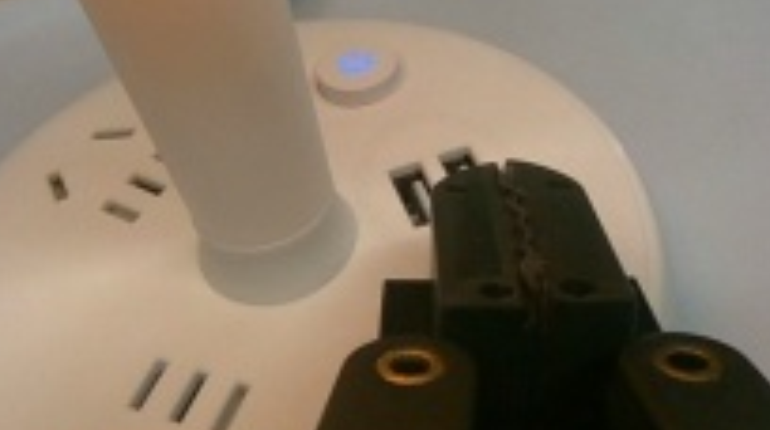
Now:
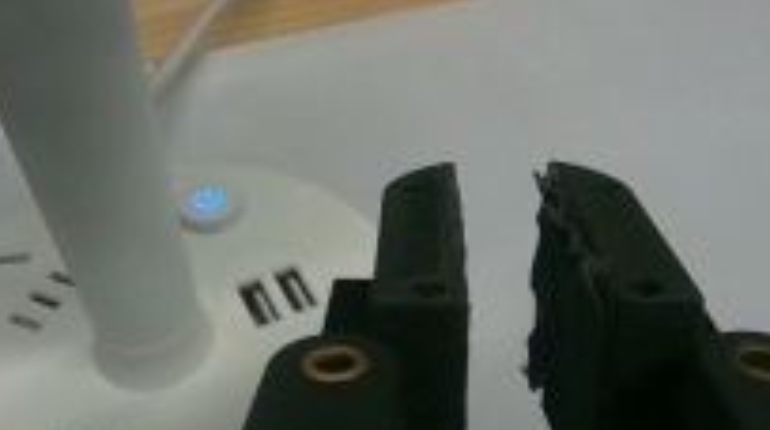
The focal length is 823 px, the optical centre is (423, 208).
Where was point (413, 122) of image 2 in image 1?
out of view
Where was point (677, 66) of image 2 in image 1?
out of view
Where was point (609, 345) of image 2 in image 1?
on the gripper
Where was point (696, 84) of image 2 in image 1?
out of view
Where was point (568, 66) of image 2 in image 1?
out of view
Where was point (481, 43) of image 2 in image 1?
out of view
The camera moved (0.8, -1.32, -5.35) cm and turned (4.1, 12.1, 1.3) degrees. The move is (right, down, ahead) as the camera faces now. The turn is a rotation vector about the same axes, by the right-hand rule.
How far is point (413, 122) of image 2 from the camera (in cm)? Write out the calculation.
In image 1: out of view, so can't triangulate
Depth by eye ~ 27.5 cm
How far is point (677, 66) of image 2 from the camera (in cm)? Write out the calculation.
In image 1: out of view, so can't triangulate
Depth by eye ~ 30.4 cm
